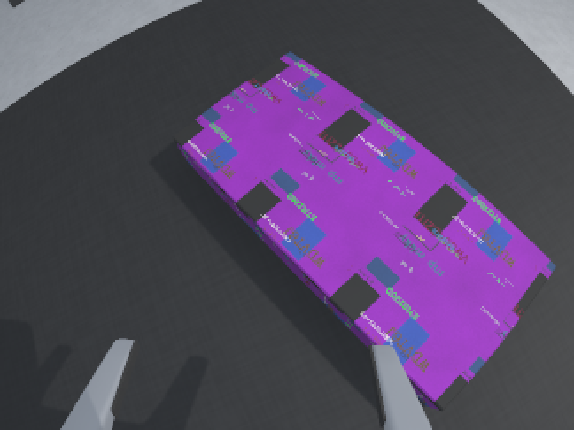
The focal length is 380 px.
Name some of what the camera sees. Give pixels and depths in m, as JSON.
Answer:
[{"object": "box", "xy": [369, 222], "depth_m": 0.185}]

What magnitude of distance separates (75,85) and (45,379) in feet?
0.832

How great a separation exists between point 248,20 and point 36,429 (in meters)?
0.358

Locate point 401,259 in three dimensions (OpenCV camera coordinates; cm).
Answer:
(5.5, 2.1, 17.6)

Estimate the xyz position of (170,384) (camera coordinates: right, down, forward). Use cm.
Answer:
(-6.6, 9.4, 19.2)

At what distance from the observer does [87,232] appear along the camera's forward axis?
238mm

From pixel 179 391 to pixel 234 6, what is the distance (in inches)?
12.64

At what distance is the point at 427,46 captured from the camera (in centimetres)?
27.4

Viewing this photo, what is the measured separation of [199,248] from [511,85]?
10.18 inches

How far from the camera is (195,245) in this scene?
225 millimetres

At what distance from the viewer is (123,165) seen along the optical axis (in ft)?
0.843

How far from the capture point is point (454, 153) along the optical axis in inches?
9.11

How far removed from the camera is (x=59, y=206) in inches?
9.88

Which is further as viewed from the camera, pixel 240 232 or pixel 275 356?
pixel 240 232

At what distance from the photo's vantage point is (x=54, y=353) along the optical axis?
0.206 metres

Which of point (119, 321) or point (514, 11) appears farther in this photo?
point (514, 11)

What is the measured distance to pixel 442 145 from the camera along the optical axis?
0.234 meters
